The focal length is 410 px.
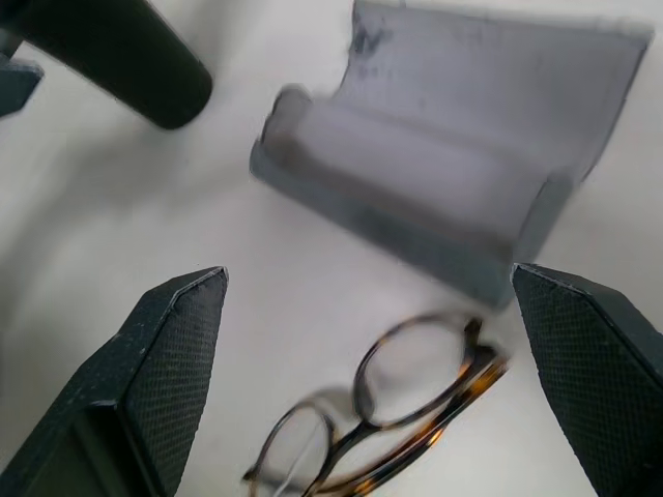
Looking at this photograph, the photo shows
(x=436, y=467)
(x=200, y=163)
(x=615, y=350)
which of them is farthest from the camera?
(x=200, y=163)

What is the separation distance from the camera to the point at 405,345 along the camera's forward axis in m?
0.180

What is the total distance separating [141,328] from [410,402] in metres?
0.133

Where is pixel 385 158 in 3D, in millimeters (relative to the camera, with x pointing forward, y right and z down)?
(215, 31, -47)

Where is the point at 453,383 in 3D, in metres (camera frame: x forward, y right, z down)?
(0.166, 0.051, 0.055)

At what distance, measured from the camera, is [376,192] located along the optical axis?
212 mm

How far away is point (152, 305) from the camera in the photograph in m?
0.073

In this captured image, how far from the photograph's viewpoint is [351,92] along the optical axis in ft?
0.783

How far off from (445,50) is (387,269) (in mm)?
122

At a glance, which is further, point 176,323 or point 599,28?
point 599,28

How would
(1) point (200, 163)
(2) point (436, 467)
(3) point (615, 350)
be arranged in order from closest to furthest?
(3) point (615, 350) < (2) point (436, 467) < (1) point (200, 163)

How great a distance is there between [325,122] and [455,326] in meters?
0.139

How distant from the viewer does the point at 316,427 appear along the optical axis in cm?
18.6

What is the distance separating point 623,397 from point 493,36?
0.638 feet

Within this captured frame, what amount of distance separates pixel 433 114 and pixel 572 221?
8.5cm

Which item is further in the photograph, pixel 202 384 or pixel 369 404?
pixel 369 404

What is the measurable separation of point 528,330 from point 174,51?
30.0cm

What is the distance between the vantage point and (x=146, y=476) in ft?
0.200

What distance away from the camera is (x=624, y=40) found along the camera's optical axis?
6.78 inches

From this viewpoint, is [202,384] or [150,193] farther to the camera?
[150,193]

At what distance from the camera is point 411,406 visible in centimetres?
17.0

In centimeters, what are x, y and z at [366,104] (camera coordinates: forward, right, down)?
(23.1, 2.2, -8.2)

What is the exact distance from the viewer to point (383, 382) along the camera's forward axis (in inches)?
7.05
